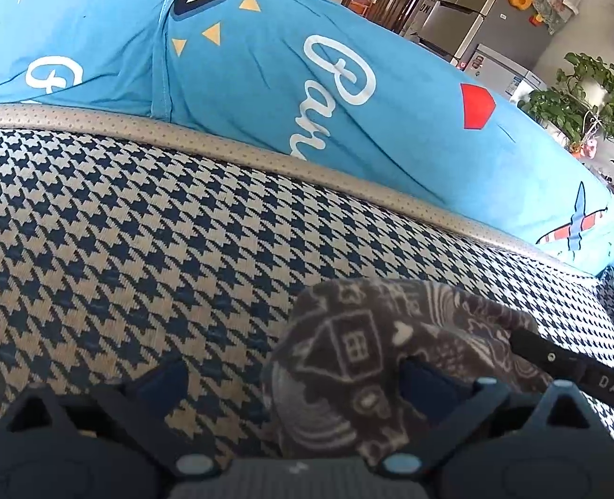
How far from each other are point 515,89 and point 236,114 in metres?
1.730

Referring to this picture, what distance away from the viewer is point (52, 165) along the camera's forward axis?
0.235 m

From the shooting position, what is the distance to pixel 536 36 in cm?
164.2

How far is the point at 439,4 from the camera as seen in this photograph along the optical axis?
6.625 feet

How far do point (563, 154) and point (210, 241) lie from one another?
1.719ft

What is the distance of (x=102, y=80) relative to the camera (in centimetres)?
27.9

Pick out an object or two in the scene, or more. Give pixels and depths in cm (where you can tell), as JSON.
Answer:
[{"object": "grey fleece garment", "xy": [361, 354]}, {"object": "fridge", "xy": [479, 10], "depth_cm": 159.8}, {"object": "blue printed quilt", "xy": [290, 71], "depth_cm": 31.6}, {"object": "houndstooth cushion", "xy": [102, 260], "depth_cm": 20.3}]

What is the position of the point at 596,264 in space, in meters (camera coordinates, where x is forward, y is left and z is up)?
(0.545, -0.602, -0.015)

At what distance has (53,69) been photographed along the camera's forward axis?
256 mm

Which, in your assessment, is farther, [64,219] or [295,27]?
[295,27]

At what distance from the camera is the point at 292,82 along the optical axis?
1.058 ft

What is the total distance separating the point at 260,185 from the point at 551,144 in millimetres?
433

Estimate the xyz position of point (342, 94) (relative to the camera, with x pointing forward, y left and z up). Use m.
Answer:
(0.335, -0.037, 0.160)

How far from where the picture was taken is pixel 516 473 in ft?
0.159

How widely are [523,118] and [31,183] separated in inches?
22.17

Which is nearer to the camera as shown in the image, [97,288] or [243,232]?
[97,288]

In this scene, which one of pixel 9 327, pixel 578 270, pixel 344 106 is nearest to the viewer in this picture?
pixel 9 327

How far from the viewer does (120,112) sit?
11.67 inches
